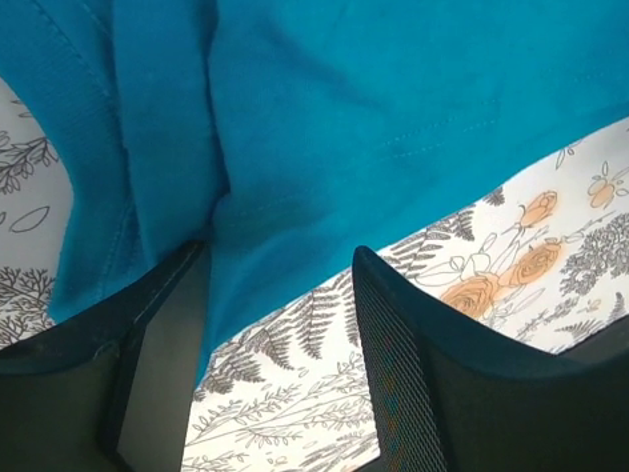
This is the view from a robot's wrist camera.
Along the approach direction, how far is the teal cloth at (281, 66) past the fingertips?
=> About 2.0 centimetres, forward only.
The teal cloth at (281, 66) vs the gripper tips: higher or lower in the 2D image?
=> The teal cloth at (281, 66) is higher in the 2D image.
